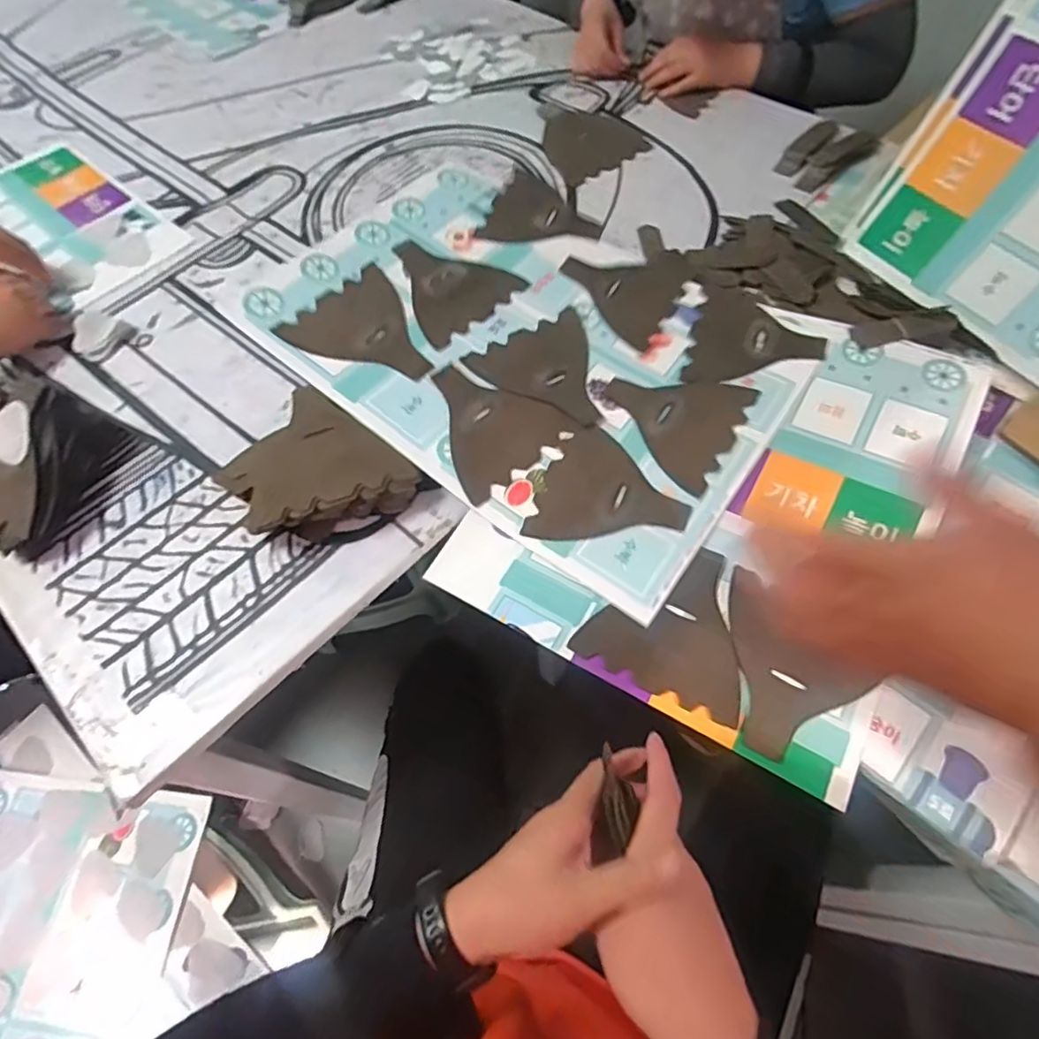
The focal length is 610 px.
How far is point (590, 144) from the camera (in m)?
0.896
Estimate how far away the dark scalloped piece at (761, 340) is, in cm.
68.1
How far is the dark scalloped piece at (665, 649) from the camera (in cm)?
53.7
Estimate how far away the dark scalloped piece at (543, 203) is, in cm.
76.5
